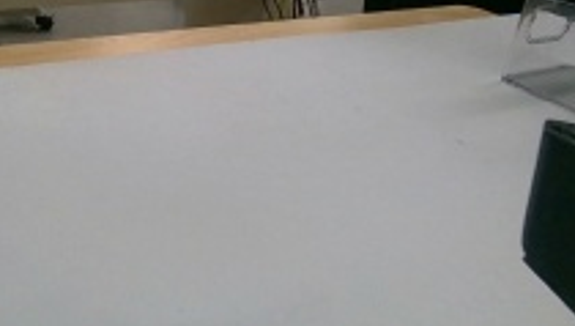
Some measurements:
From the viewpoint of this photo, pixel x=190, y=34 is 22.0 in away.
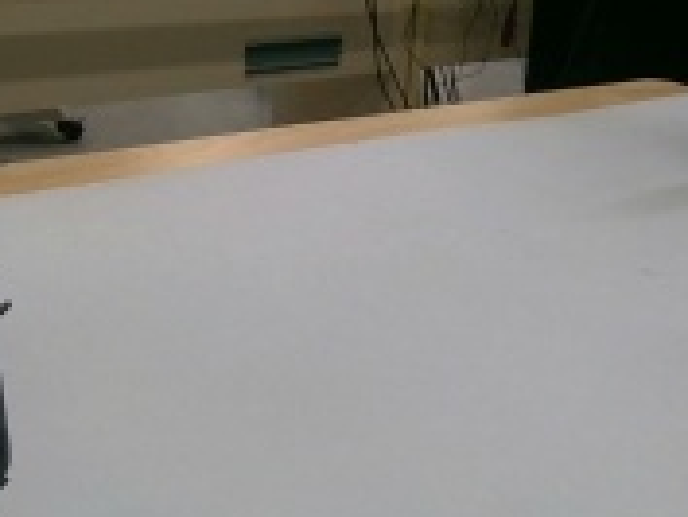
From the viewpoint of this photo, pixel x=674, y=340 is 13.1 in away.
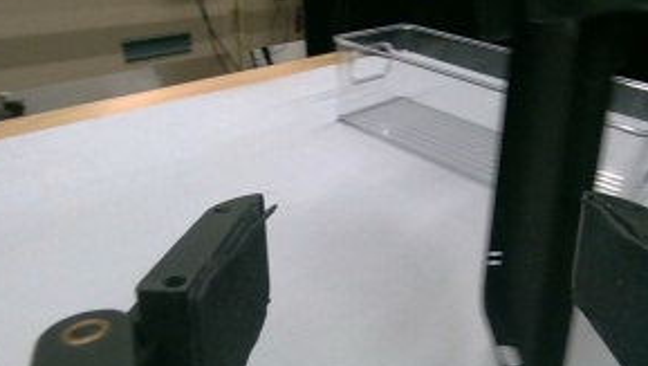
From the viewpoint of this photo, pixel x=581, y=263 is 3.9 in away.
